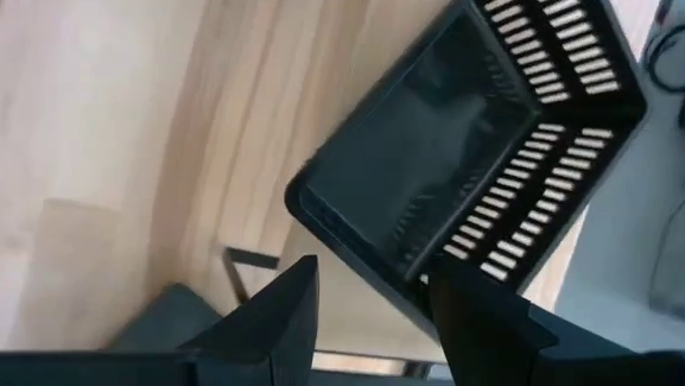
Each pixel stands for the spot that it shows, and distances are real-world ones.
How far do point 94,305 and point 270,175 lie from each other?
16.6cm

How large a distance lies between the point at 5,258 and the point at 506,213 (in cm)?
33.4

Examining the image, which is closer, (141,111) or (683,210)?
(141,111)

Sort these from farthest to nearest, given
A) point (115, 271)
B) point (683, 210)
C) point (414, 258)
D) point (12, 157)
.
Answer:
point (683, 210) → point (115, 271) → point (12, 157) → point (414, 258)

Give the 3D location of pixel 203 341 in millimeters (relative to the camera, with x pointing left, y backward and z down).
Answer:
(22, -60, 23)

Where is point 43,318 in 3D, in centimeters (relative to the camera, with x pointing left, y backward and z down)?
(21.8, -27.6, 9.2)

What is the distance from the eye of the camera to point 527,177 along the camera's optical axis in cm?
24.0

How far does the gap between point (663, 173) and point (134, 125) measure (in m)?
2.193

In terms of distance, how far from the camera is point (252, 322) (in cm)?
6.6

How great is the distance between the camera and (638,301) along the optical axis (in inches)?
76.04

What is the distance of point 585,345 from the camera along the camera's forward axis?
5.9 centimetres

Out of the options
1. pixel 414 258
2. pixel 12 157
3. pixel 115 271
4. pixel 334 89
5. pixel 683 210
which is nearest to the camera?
pixel 414 258

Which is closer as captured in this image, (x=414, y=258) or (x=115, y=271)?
(x=414, y=258)

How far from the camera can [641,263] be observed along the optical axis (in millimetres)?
1873

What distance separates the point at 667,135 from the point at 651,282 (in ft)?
2.424

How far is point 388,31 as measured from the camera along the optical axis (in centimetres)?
34.8

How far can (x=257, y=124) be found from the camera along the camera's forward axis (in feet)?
1.031

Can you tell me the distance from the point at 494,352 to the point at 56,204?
303mm

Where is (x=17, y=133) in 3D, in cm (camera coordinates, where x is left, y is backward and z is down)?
(21.5, -25.4, -3.9)

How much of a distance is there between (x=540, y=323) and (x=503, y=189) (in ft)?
0.621

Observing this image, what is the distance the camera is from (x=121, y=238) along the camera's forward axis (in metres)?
0.288

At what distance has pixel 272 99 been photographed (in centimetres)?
31.6

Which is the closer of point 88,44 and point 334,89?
point 88,44
